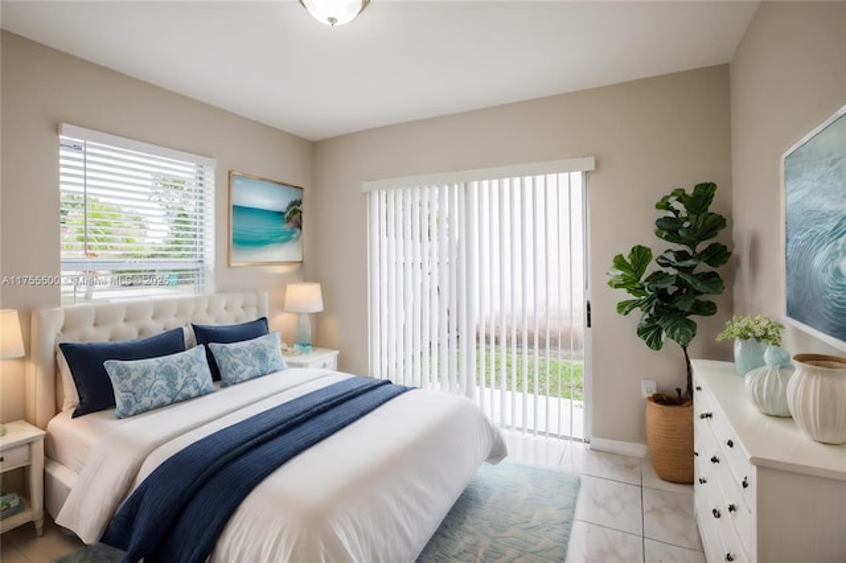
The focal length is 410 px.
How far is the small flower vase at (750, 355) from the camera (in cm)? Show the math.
Edge pixels: (745, 339), (745, 376)
Physical size ≈ 15.7 cm
Size in the image = 376 − 339 = 37 px
Distance = focal length × physical size ÷ size in the image = 410 × 15.7 ÷ 37 = 174.0 cm
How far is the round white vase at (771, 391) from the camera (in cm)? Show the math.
Edge pixels: (768, 365), (768, 416)
Physical size ≈ 17.1 cm
Size in the image = 416 − 365 = 51 px
Distance = focal length × physical size ÷ size in the image = 410 × 17.1 ÷ 51 = 137.5 cm
